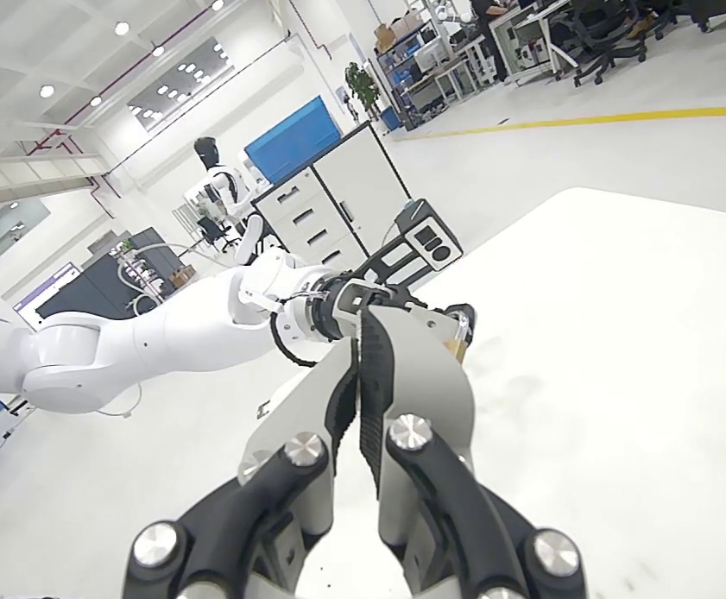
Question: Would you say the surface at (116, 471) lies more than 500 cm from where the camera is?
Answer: no

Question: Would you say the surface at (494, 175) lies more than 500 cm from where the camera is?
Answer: no

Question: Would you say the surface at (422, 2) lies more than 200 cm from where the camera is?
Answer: yes

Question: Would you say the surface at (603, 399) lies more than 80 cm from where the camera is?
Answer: no

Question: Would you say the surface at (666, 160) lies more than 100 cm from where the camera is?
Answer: yes

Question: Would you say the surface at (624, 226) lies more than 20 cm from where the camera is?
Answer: yes

